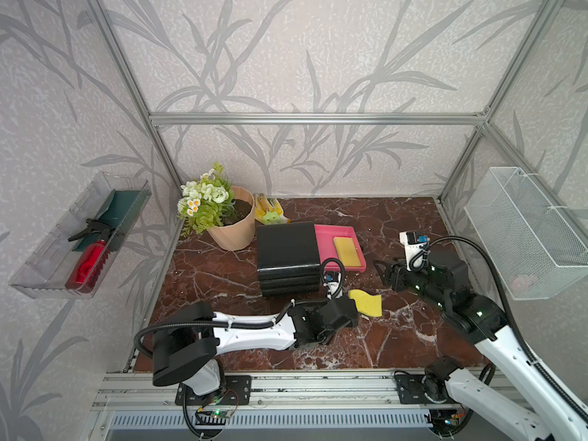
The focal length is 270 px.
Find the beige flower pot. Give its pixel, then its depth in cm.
(235, 235), 94.3 cm
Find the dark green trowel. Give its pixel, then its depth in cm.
(117, 213), 74.1 cm
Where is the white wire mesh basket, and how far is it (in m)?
(542, 259), 0.620 m
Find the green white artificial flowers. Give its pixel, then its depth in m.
(204, 201), 0.813 m
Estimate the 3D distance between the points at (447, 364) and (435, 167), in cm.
78.9
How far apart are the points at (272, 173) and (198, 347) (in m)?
0.86
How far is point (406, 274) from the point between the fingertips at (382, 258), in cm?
10.2
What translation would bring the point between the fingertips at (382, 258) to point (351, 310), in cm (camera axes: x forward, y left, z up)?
-13.0, 10.7, -9.7
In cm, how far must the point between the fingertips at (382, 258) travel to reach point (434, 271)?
19.7
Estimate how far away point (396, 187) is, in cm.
124.0
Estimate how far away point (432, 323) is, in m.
0.87
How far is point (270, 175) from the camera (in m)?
1.19
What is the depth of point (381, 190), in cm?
125.7
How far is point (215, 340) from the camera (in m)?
0.43
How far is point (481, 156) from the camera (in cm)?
102.4
